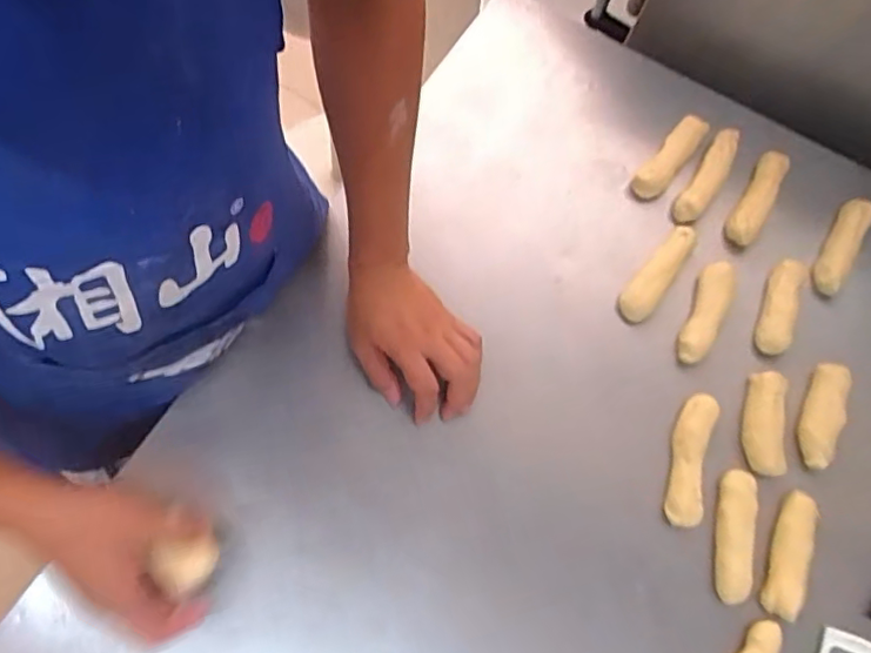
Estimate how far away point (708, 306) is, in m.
0.633
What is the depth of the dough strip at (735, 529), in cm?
58.0
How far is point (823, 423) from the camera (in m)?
0.599
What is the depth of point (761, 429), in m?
0.602
